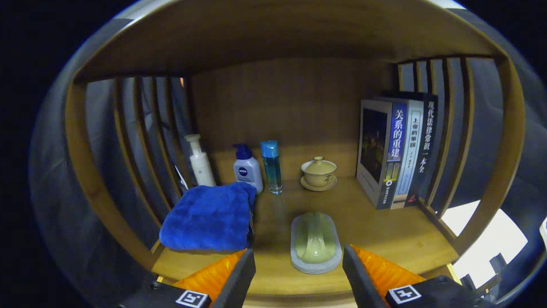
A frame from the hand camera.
Which is further off, the thin blue bottle @ (272, 166) or the folded blue towel @ (209, 217)? the thin blue bottle
Work out how far the surface at (320, 138) is from the camera's viewpoint. 42.8cm
Need depth of the wooden countertop @ (383, 233) from the camera. 23.8cm
Depth check: which is nearer the camera, the lidded tea cup @ (319, 173) or the surface at (272, 281)? the surface at (272, 281)
If you measured straight from the surface at (320, 138) to the lidded tea cup @ (319, 173) with a ruler, what would you get? 10.5cm
Compute the depth difference, the surface at (368, 142) minus the surface at (444, 252). 19.8cm
